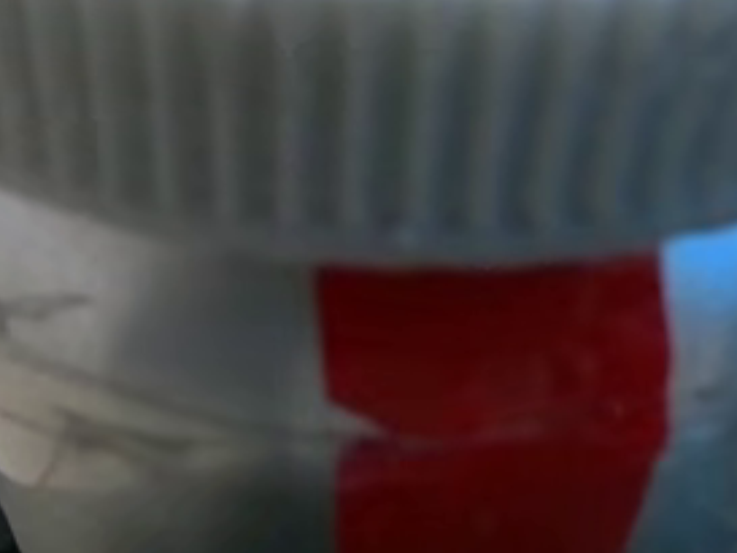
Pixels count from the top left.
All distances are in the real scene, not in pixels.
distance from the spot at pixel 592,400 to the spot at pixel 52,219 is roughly 1.2 in
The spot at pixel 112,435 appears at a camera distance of 2.3 in.
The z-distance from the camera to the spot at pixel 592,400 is 2.2 in.
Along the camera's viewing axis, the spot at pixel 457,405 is 2.2 in out.
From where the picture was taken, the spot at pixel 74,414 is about 2.3 in away.
